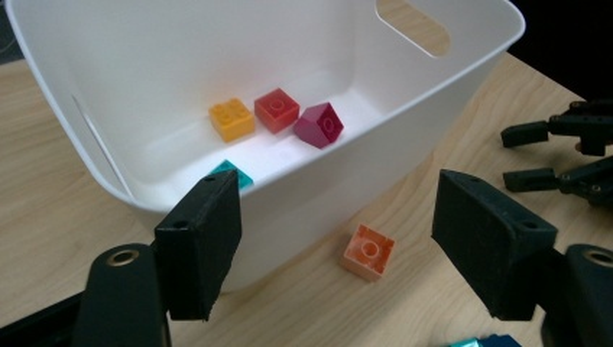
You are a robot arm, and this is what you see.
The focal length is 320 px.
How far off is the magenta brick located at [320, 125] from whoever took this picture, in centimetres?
28.5 centimetres.

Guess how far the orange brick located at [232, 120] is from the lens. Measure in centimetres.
28.3 centimetres.

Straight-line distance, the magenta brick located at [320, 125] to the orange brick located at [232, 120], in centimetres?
8.0 centimetres.

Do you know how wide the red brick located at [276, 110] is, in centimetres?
3.7 centimetres.

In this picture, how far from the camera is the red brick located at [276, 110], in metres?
0.294 metres.

